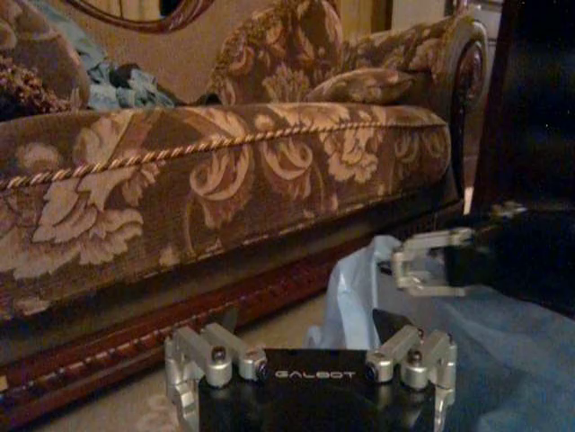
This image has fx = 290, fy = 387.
depth at the bag @ [352, 297]: 10.9 inches
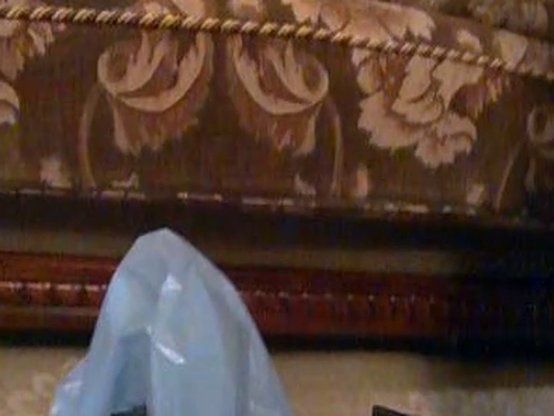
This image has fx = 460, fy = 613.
depth at the point at [429, 231]: 32.0 inches
